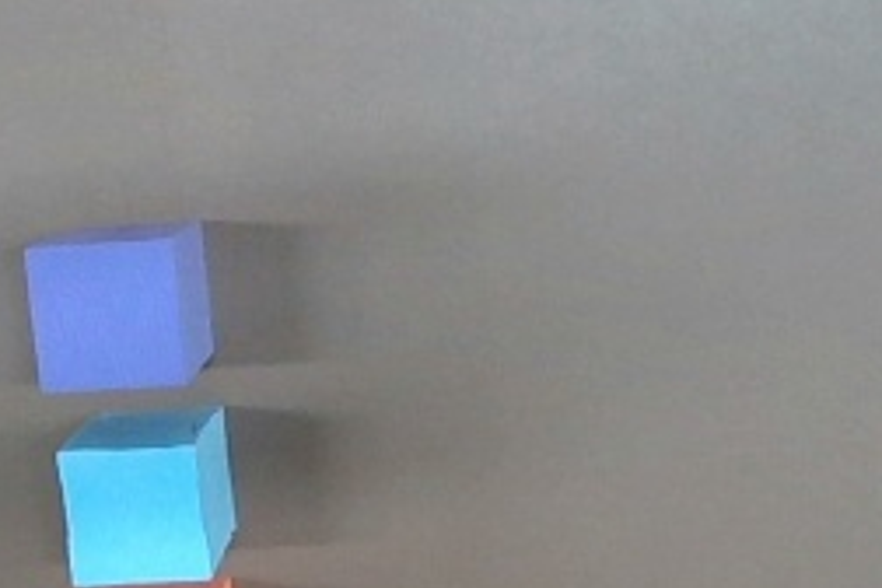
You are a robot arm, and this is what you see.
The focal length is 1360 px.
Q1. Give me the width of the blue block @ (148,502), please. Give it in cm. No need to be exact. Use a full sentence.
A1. The width across the blue block @ (148,502) works out to 7 centimetres.

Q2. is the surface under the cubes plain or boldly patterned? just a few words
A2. plain, no bold pattern

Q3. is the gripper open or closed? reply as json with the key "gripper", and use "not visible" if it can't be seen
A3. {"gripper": "not visible"}

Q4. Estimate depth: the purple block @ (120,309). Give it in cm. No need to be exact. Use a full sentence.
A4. The camera is separated from the purple block @ (120,309) by 54 centimetres.

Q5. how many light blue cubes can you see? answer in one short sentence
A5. there is one light blue cube.

